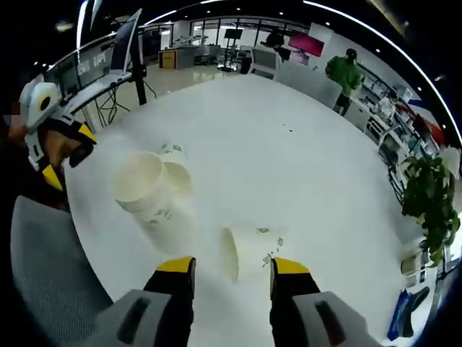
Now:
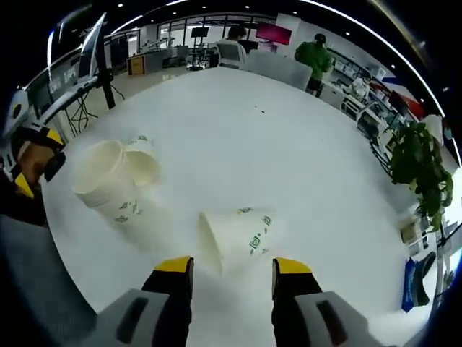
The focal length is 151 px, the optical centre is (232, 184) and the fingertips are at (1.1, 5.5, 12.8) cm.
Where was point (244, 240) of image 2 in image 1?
[259, 255]
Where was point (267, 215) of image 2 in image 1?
[281, 237]
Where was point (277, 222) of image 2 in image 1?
[287, 243]
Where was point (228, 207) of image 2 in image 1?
[249, 222]
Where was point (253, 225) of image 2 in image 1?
[268, 244]
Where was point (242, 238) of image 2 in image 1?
[258, 255]
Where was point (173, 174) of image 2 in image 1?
[203, 186]
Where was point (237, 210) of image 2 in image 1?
[257, 230]
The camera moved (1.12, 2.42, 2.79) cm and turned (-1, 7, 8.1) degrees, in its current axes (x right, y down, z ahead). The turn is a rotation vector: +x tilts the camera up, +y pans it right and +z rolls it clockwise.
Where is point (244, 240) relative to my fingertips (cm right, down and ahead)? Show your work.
In image 1: (259, 255)
Lens distortion: small
Corrected for the turn = (259, 255) rotated by (1, -7, -8.1) degrees = (249, 247)
Disparity in y = 247 - 240 = 7 px, too small to triangulate
Depth ≈ 13.6 cm
Right of the camera ≈ 1.2 cm
Down from the camera ≈ 5.2 cm
From the fingertips = (right, down, depth) - fingertips = (1.2, 5.2, 13.6) - (1.1, 5.5, 12.8) = (0.1, -0.3, 0.8) cm
Between the fingers? maybe
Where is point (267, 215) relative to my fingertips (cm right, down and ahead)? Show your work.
In image 1: (281, 237)
Lens distortion: too large to triangulate
Depth ≈ 16.3 cm
Right of the camera = (x - centre x) * depth / focal length = (267 - 232) * 16.3 / 151 = 3.8 cm
Down from the camera = (y - centre y) * depth / focal length = (215 - 184) * 16.3 / 151 = 3.3 cm
From the fingertips = (right, down, depth) - fingertips = (3.8, 3.3, 16.3) - (1.1, 5.5, 12.8) = (2.7, -2.2, 3.5) cm
Between the fingers? no
